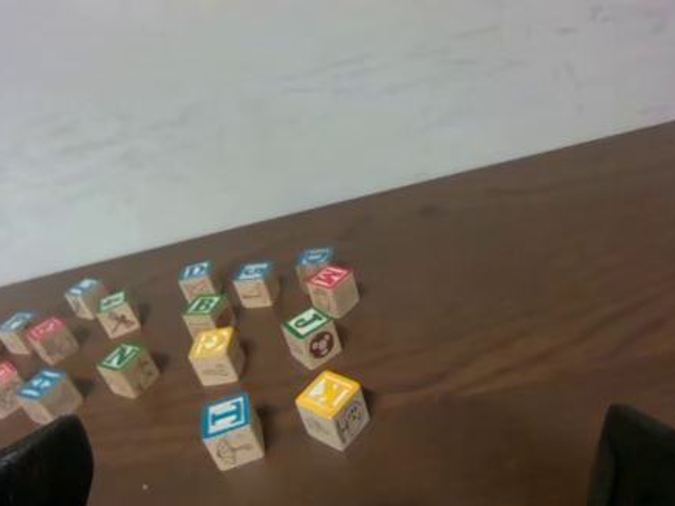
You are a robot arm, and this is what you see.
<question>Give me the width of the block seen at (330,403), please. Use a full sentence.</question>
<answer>For the block seen at (330,403), the width is 4.0 centimetres.</answer>
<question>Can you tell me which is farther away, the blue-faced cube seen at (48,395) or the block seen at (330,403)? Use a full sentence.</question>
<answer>In this photo, of the blue-faced cube seen at (48,395) and the block seen at (330,403), the more distant one is the blue-faced cube.</answer>
